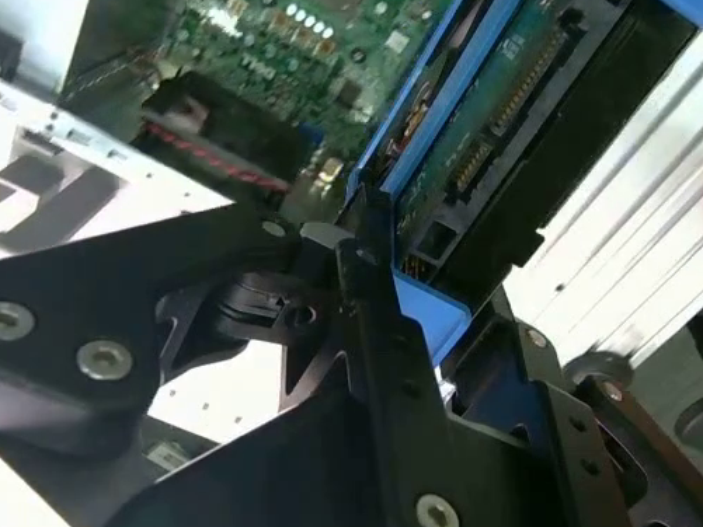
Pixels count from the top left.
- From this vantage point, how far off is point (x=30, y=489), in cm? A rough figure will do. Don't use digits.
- Six centimetres
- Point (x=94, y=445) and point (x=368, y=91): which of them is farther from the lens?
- Point (x=368, y=91)
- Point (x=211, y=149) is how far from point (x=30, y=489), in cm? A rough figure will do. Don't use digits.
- Twenty-seven centimetres
